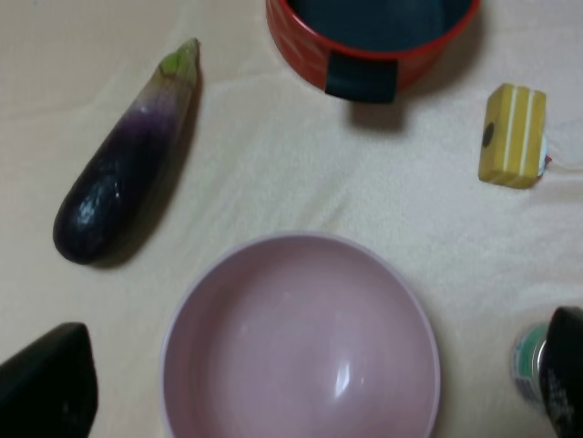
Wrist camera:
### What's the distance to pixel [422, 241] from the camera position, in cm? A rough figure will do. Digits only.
39

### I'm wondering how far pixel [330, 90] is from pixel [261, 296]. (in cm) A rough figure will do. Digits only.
14

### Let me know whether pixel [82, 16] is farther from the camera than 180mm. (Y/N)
Y

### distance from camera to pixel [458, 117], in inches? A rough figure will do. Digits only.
17

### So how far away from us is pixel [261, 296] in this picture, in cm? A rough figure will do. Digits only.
36

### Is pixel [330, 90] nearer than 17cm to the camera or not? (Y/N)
N

